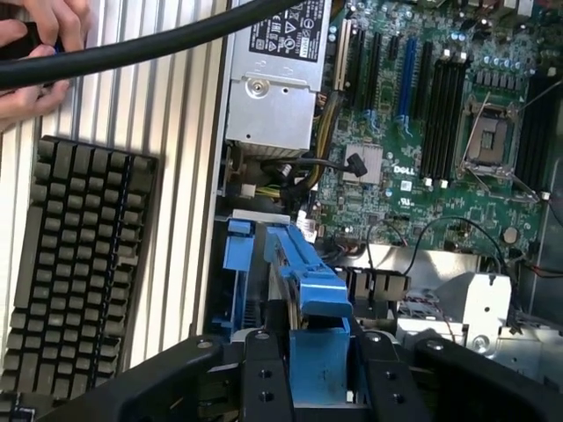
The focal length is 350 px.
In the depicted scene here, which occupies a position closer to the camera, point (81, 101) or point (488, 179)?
point (81, 101)

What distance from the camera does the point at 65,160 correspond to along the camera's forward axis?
372 millimetres

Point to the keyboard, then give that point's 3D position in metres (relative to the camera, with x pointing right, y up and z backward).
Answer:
[78, 263], at (-0.225, -0.054, -0.381)

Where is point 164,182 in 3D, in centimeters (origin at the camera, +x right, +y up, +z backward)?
(-13.9, 3.9, -41.4)

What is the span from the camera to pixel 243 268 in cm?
27.2

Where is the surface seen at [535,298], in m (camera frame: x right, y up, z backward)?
(0.327, -0.108, -0.440)

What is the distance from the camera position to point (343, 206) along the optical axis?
0.419 meters

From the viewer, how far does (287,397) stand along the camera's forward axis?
7.7cm

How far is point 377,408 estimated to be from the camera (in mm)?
74

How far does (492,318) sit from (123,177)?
42.3 centimetres

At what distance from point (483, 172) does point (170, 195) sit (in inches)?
15.26

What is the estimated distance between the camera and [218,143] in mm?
247

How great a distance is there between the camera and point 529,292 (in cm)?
44.5

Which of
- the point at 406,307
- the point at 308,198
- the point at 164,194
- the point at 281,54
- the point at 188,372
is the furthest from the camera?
the point at 164,194

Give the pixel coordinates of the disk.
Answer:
(313,277)

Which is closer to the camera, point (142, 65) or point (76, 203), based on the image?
point (76, 203)

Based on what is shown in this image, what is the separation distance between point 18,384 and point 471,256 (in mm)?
575

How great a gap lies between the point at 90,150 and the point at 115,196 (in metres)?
0.056

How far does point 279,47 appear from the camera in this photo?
0.820 ft
